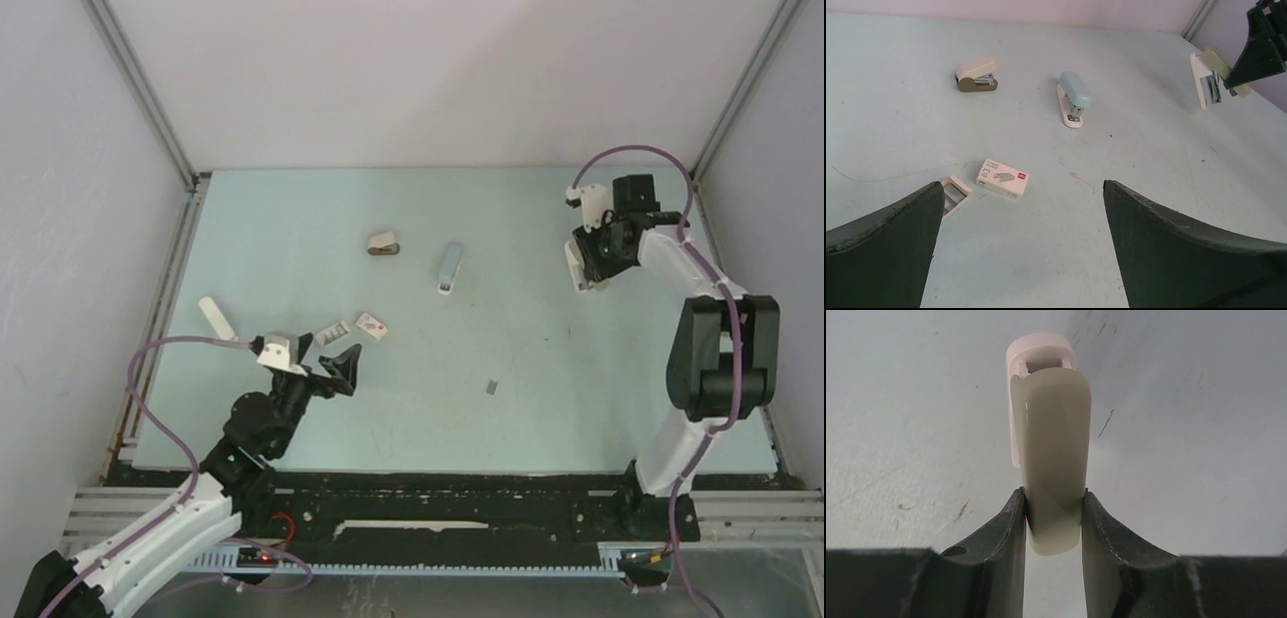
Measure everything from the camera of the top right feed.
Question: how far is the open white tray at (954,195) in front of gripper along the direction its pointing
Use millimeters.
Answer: Roughly 73 mm.

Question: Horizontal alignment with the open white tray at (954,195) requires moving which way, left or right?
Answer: Left for the open white tray at (954,195).

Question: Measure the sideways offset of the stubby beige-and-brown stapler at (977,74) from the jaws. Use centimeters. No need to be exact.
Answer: Around 7 cm to the left.

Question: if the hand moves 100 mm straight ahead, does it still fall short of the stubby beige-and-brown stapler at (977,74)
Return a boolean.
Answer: true

